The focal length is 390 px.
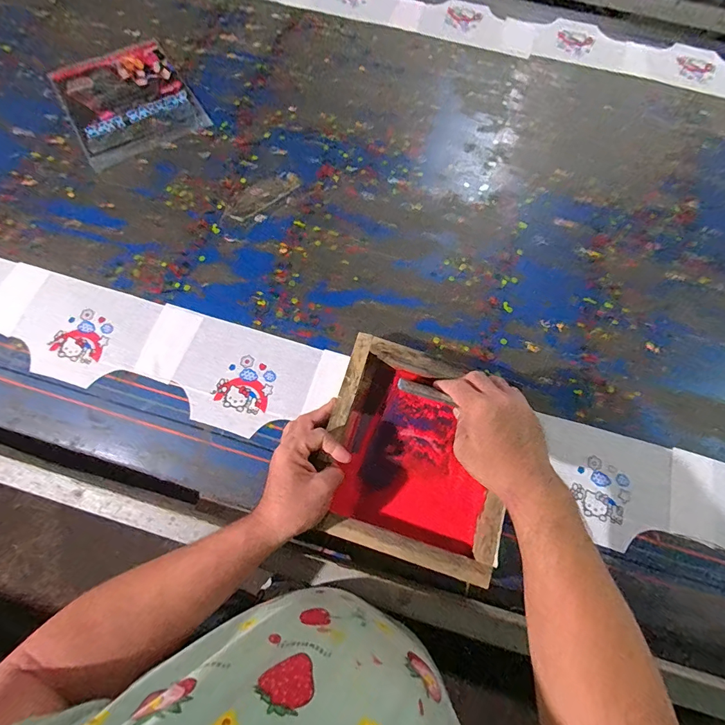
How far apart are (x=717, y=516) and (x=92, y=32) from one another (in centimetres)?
139.2

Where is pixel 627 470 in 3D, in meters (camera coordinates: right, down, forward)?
(0.363, 0.147, 0.528)

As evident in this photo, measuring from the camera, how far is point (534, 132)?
736 millimetres

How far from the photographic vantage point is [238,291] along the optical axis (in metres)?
0.60

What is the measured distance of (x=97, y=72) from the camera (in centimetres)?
74.4

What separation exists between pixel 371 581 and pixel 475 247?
523 millimetres

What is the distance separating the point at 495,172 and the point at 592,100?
0.903 feet

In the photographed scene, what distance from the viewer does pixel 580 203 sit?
0.68 metres

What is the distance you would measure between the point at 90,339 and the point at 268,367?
26.3 cm

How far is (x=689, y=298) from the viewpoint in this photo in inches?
24.74

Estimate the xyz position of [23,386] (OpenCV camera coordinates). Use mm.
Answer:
(-480, 34, 546)

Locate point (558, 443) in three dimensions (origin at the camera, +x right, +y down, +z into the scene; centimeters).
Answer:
(27.0, 11.2, 53.2)

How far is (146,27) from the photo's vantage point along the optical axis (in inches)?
31.08

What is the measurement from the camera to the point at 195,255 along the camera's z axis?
62.5 centimetres

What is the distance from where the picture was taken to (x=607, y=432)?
547 millimetres

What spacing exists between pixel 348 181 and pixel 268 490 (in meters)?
0.54

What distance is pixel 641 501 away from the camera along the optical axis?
51.5 centimetres

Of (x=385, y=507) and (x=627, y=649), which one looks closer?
(x=627, y=649)

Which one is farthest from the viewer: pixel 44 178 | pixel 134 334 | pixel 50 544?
pixel 50 544

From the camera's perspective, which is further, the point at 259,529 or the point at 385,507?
the point at 385,507

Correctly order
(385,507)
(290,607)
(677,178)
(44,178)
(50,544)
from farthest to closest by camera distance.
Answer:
(50,544) → (677,178) → (44,178) → (385,507) → (290,607)

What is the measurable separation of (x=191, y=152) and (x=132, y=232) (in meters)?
0.19

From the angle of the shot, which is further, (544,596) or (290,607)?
(290,607)
